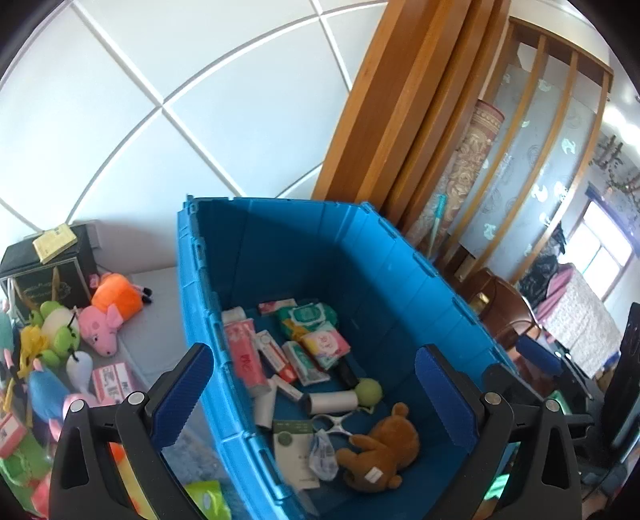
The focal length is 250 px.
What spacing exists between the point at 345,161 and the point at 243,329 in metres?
0.484

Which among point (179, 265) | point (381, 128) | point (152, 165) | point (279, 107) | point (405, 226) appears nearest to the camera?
point (179, 265)

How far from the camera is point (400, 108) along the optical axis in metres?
0.529

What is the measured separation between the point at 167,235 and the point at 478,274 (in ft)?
3.835

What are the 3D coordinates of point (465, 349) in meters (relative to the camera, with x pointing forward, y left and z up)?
(0.367, -0.266, -0.134)

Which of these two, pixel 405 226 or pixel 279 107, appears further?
pixel 405 226

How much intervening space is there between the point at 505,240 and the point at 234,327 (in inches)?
53.04

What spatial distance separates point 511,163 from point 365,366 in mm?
1276

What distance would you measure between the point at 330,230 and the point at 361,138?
0.867 feet

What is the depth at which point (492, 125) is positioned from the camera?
2.361ft

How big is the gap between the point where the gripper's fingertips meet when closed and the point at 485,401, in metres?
0.091

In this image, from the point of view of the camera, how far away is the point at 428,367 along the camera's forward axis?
9.5 cm

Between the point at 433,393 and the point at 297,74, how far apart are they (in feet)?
2.168

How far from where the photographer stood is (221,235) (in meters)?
0.447

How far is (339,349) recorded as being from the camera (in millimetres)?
523

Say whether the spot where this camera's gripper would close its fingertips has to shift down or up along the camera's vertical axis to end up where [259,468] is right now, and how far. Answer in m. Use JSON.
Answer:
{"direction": "down", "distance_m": 0.108}

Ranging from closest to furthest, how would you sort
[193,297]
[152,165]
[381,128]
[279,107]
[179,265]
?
1. [193,297]
2. [179,265]
3. [152,165]
4. [279,107]
5. [381,128]

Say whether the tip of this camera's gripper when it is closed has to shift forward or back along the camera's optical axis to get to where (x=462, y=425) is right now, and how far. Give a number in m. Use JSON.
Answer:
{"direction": "back", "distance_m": 0.068}

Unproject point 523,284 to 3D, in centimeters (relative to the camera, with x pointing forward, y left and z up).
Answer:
(244.7, -278.2, -14.3)

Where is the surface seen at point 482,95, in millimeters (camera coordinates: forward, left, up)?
(828, -895, 955)

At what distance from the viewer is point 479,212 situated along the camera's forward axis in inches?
44.67

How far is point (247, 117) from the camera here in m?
0.487

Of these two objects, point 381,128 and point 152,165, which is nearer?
point 152,165

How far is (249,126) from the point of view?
0.505 m

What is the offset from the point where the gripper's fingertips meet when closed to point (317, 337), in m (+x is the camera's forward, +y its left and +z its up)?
(0.401, -0.004, -0.105)

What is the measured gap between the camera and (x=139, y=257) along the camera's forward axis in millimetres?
559
